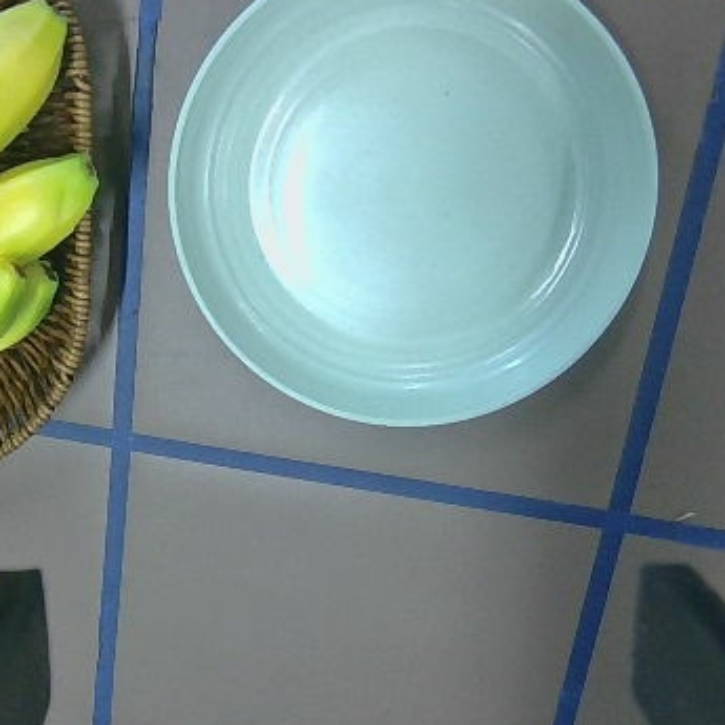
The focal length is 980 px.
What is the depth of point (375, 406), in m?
0.431
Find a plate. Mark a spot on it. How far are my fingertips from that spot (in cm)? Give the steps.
Where the fingertips would meet: at (339, 586), depth: about 15.9 cm
Plate: at (412, 171), depth: about 41.3 cm
Ahead = object depth - fingertip depth = 41.3 - 15.9 = 25.4 cm
Right of the fingertips: about 4.9 cm
Down from the fingertips: about -11.3 cm
Straight-line distance = sqrt(ahead^2 + right^2 + down^2) = sqrt(25.4^2 + 4.9^2 + (-11.3)^2) = 28.2 cm
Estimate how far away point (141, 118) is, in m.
0.432
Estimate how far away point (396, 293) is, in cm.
42.9
